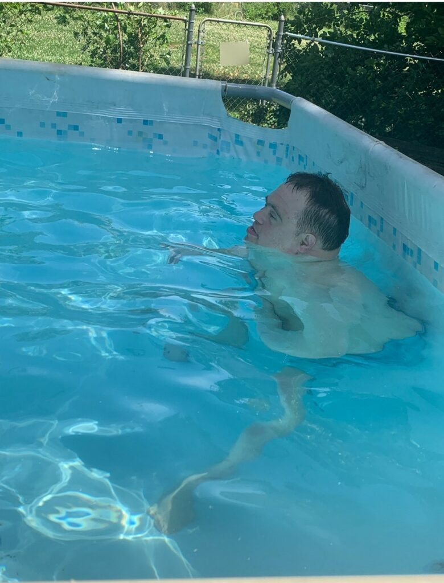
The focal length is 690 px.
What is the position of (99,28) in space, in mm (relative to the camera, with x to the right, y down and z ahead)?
(-1478, -3166, 8281)

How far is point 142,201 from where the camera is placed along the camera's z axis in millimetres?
4363

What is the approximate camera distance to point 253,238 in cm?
331

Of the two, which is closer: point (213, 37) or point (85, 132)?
point (85, 132)

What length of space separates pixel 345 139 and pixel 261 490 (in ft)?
9.54

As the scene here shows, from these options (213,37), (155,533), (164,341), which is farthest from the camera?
(213,37)

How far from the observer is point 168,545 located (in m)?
1.64

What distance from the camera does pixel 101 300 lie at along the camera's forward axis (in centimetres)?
289

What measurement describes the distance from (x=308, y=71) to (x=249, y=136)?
2748 mm

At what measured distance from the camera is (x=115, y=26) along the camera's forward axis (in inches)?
325

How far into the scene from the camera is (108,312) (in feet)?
9.17

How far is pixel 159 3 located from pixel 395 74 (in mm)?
4375

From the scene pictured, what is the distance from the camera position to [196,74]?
7.91 meters

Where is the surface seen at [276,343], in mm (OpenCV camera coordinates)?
(211, 198, 2639)

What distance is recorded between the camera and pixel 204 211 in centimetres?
435

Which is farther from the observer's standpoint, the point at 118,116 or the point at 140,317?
the point at 118,116

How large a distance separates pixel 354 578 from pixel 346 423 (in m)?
1.33

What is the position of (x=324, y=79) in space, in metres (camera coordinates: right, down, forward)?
(1.19, -2.46, 7.99)

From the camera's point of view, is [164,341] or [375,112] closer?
[164,341]

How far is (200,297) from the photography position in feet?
9.84

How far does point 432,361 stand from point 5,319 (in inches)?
65.6

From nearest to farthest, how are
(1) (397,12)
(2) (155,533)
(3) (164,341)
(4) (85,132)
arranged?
(2) (155,533) < (3) (164,341) < (4) (85,132) < (1) (397,12)

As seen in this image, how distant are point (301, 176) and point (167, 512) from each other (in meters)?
1.90
